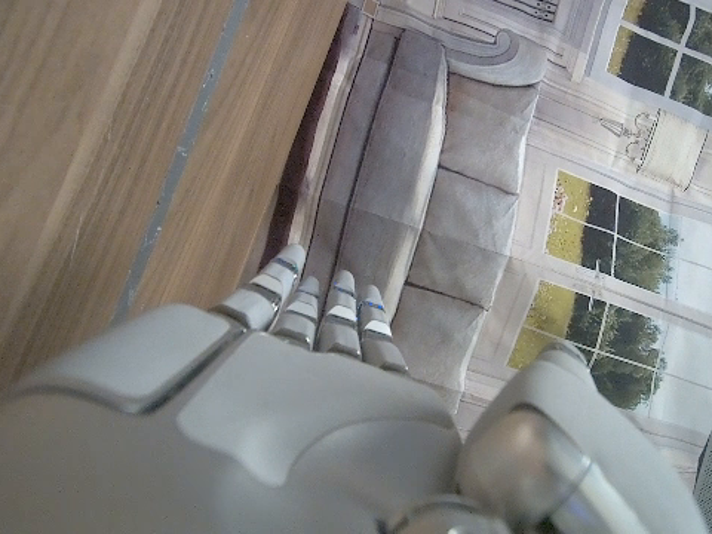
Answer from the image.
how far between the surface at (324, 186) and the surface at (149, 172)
About 30.7 centimetres apart.

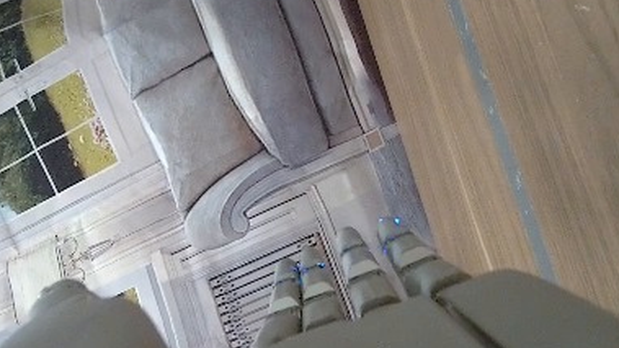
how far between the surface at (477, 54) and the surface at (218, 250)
About 41.6 centimetres apart.

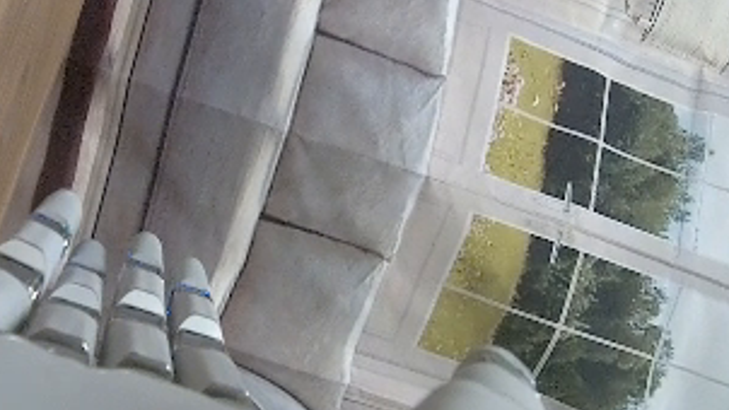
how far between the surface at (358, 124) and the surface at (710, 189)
About 42.2 centimetres apart.

